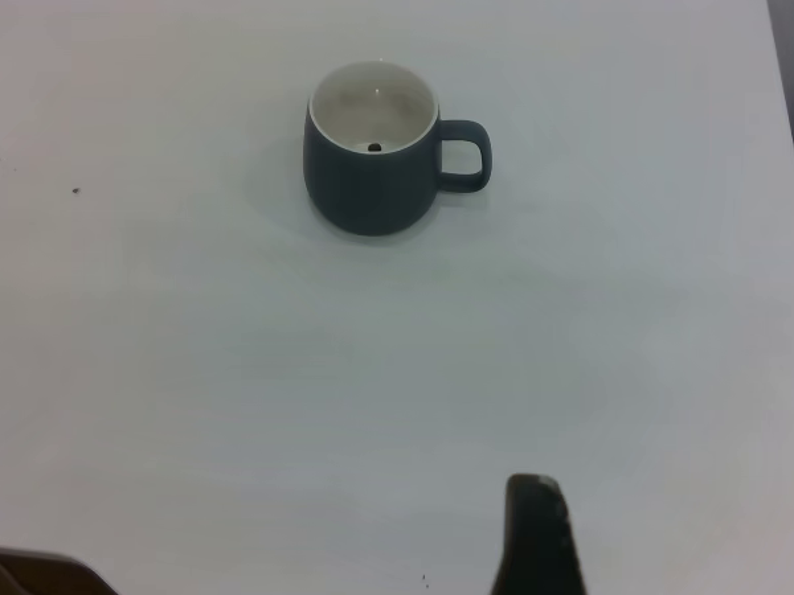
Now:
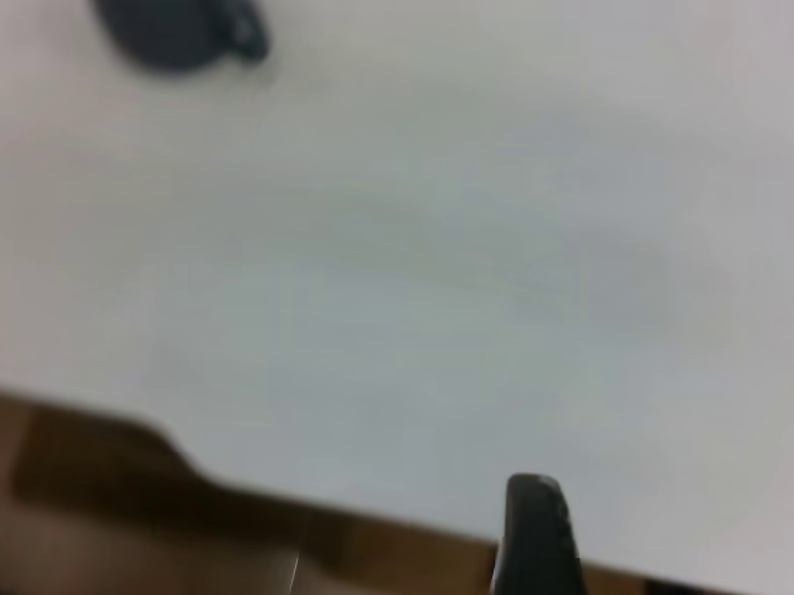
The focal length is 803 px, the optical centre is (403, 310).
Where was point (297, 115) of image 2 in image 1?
[219, 230]
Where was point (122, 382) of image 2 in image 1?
[41, 513]
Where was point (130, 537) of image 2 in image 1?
out of view
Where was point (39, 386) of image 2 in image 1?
out of view
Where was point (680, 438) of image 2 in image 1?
[626, 518]
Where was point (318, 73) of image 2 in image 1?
[238, 190]
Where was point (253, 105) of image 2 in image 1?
[174, 223]
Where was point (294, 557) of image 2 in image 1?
out of view
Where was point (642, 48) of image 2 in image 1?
[544, 151]
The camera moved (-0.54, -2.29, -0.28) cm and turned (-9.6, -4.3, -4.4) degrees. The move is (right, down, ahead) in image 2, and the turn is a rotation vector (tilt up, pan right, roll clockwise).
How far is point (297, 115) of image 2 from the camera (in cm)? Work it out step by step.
In image 1: (219, 230)
Lens distortion: small
Corrected for the turn = (219, 230) rotated by (9.6, 4.3, 4.4) degrees = (289, 81)
Disparity in y = 81 - 115 = -34 px
Pixels from centre = 81 - 310 = -229 px
Depth = (focal length * move down - pixels from centre * move ahead) / disparity = (803 * (-2.29) - (-229) * (-0.28)) / (-34) = (-1838.87 - 64.12) / (-34) = -1902.99 / (-34) = 56.0 cm
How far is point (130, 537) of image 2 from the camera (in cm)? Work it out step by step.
In image 1: out of view, so can't triangulate
Depth by eye: about 121.9 cm
